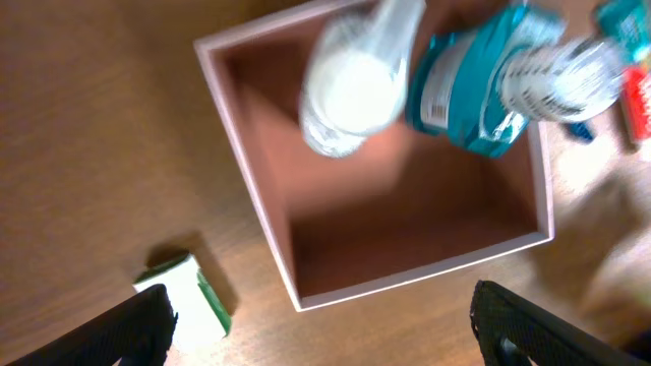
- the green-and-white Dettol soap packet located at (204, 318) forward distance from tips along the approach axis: 16 cm
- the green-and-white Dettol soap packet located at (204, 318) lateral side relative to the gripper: Left
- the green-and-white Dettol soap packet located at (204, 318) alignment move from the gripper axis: Left 12 cm, down 18 cm
